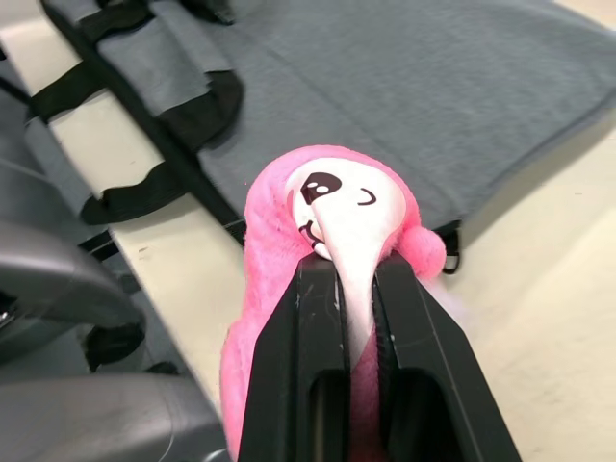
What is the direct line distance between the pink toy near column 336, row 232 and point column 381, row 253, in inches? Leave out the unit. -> 0.4
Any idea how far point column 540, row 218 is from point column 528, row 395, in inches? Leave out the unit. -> 3.6
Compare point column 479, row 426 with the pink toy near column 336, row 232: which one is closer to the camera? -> point column 479, row 426
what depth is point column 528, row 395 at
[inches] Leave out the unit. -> 6.1
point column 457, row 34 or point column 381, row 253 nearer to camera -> point column 381, row 253
